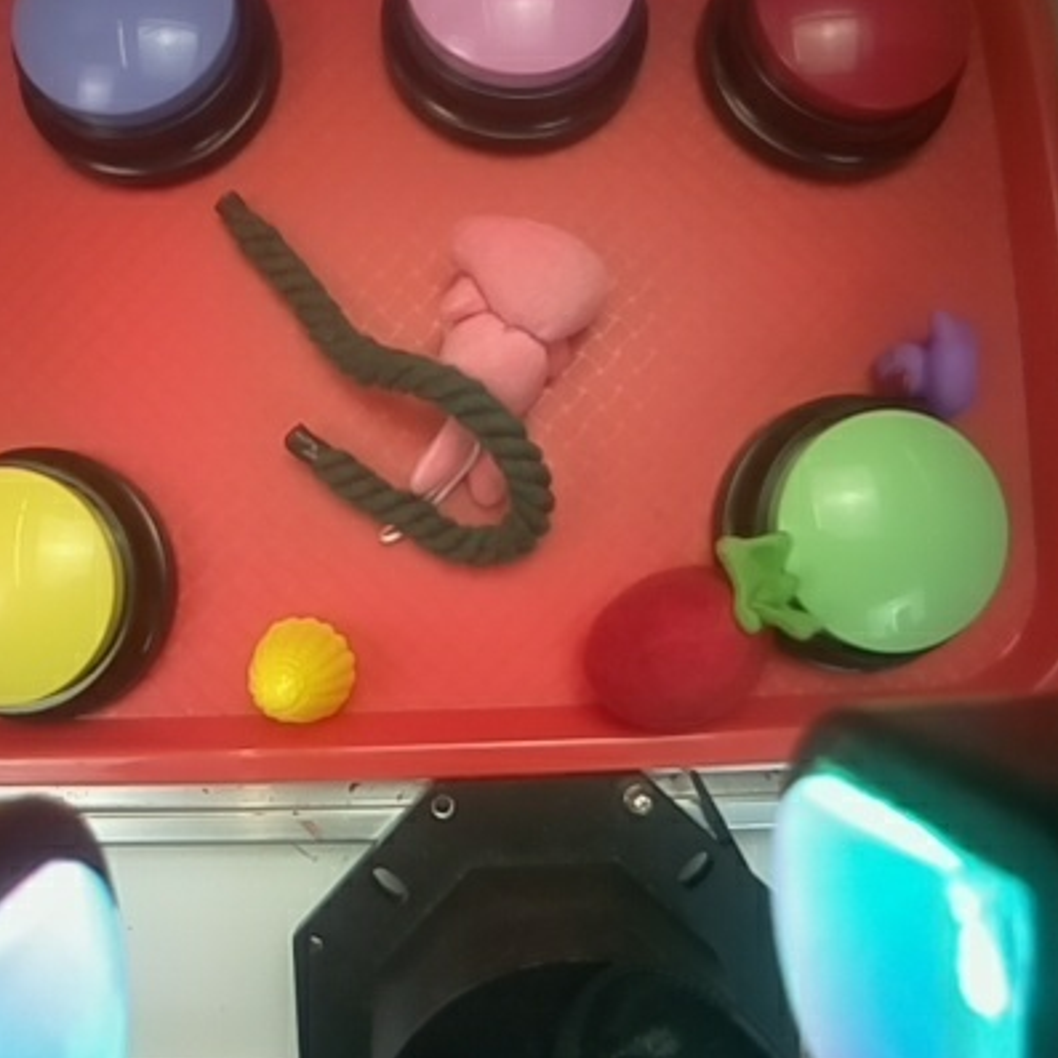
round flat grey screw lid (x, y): no round flat grey screw lid in view
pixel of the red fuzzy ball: 678,646
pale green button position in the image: 899,526
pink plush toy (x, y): 523,297
